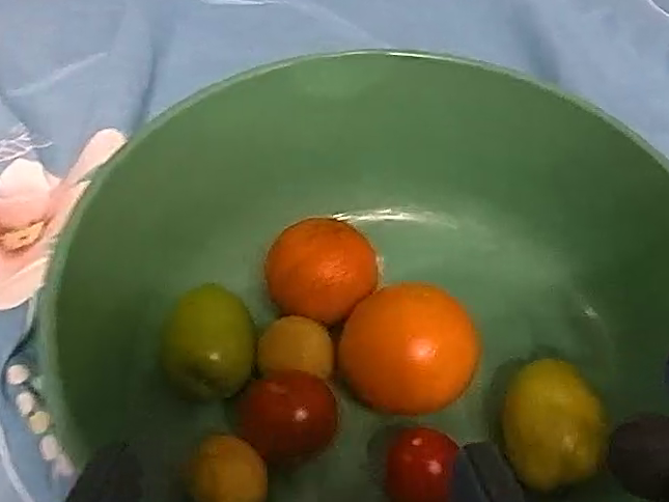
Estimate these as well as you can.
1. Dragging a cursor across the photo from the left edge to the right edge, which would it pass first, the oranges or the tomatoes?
the tomatoes
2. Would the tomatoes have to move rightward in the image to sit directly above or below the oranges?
yes
